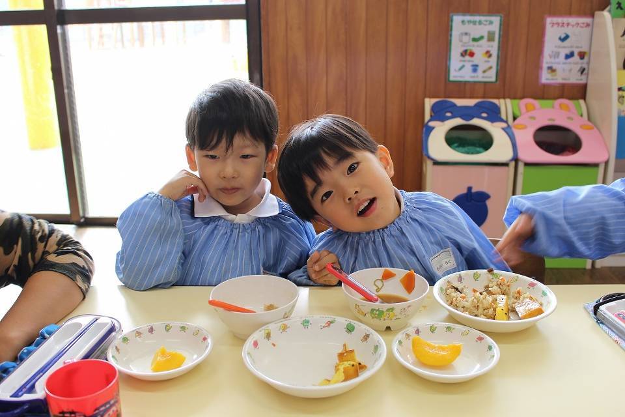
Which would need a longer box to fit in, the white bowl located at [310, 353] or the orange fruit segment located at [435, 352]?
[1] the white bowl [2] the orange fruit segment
1
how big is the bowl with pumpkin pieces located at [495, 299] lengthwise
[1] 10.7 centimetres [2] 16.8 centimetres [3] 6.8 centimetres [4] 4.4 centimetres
2
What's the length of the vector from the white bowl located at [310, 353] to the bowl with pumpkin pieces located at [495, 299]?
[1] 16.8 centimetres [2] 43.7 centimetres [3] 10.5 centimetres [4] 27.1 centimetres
4
